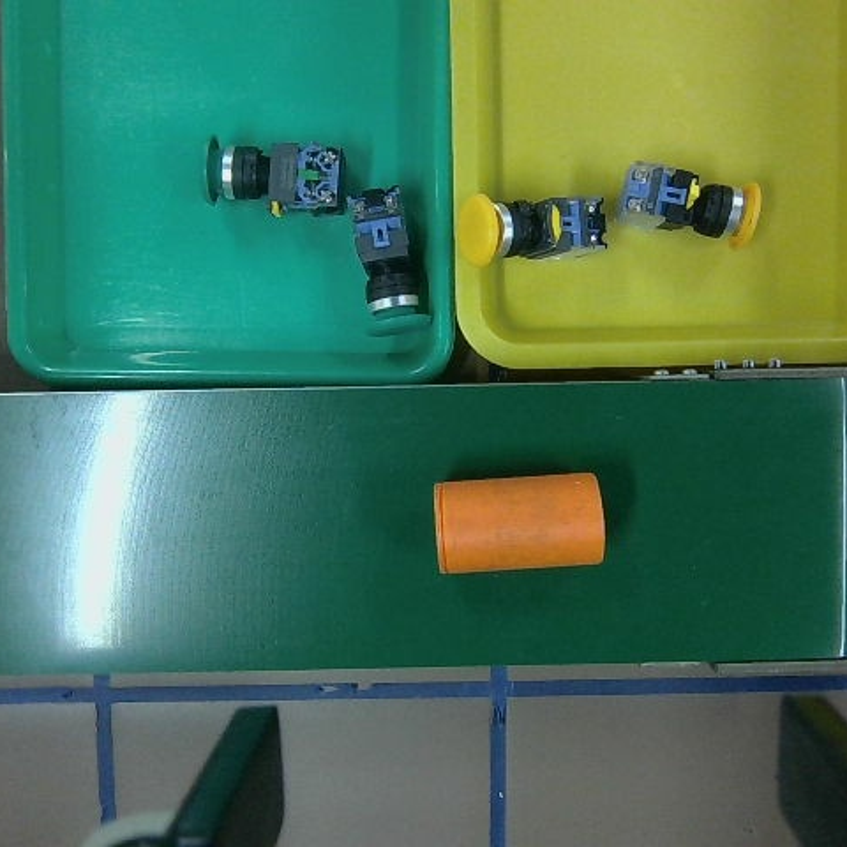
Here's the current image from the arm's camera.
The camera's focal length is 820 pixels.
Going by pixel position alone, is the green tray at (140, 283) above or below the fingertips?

Above

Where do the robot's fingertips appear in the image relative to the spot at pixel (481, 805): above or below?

Above

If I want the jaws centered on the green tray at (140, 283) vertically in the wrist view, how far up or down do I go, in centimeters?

Up 10.4 centimeters

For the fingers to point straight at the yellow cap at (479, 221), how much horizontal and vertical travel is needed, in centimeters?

Left 0.5 centimeters; up 13.4 centimeters

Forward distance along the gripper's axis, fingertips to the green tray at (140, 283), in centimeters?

33.9 centimeters

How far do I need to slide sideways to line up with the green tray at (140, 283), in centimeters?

Left 20.5 centimeters

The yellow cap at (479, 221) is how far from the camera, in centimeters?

43.5 centimeters

